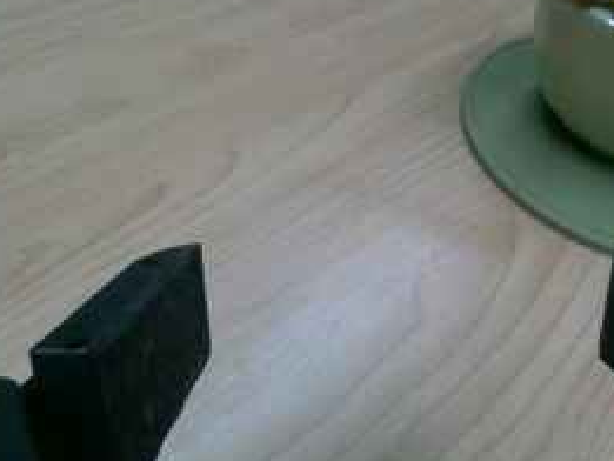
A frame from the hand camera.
Operator: The spot at [514, 292] or the spot at [67, 370]: which one is farther away from the camera? Tell me briefly.
Robot: The spot at [514, 292], by depth.
Operator: how far away is the spot at [125, 3] from the camera in this shot
[m] Answer in a sentence.
Robot: Its depth is about 0.299 metres.
Operator: Checking: how far is the spot at [594, 62] from my camera right now? [m] Tell me briefly.
Robot: 0.174 metres.
